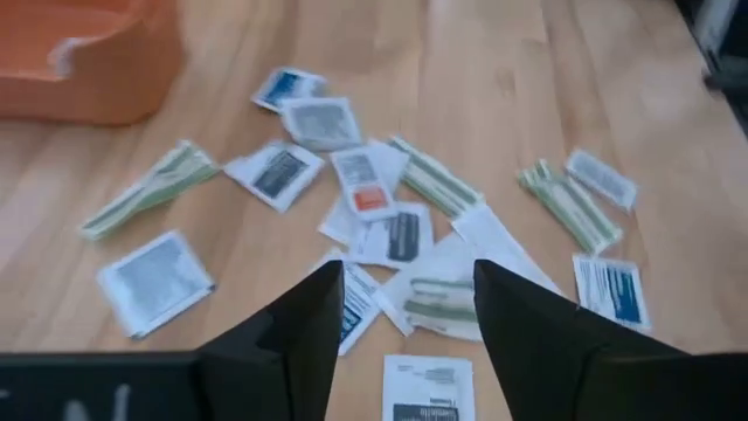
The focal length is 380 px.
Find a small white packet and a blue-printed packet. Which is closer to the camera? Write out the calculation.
Small white packet: pixel (278, 170), depth ≈ 26.7 cm
Blue-printed packet: pixel (292, 82), depth ≈ 31.3 cm
Depths: 26.7 < 31.3
Answer: small white packet
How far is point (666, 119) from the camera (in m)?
0.37
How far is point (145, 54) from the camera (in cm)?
24.0
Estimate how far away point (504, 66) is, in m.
0.37
